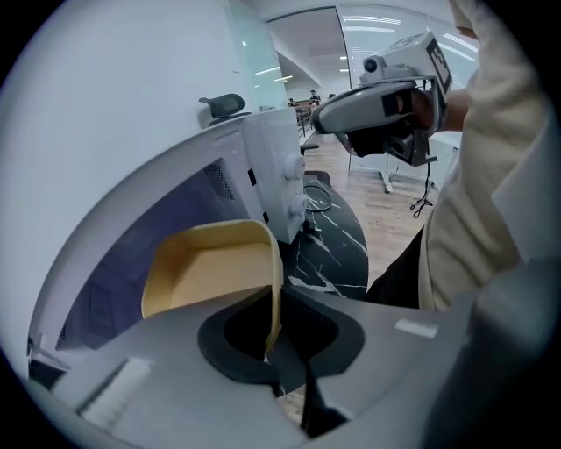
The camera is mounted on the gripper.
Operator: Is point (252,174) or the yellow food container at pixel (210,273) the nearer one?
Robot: the yellow food container at pixel (210,273)
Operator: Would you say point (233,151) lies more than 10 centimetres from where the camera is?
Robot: yes
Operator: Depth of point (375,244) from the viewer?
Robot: approx. 97.8 centimetres
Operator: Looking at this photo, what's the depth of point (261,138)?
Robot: approx. 13.5 centimetres
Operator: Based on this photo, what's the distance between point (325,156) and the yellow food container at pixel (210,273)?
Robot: approx. 278.0 centimetres
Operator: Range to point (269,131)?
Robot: approx. 13.2 centimetres
